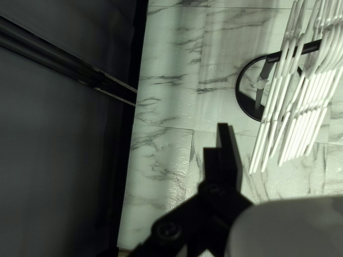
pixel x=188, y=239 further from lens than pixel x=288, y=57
nope
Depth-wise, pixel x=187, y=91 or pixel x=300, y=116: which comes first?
pixel x=300, y=116
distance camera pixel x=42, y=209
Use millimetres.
603
